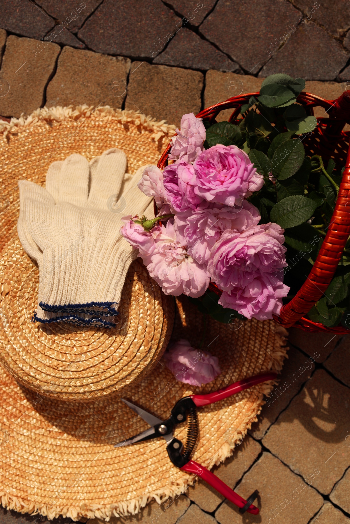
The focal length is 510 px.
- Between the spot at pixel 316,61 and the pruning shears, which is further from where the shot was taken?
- The spot at pixel 316,61
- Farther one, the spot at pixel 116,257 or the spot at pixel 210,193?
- The spot at pixel 116,257
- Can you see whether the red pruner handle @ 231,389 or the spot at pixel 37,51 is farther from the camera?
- The spot at pixel 37,51
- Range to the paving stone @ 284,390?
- 60.2 cm
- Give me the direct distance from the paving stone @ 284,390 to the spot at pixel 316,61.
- 42.4 cm
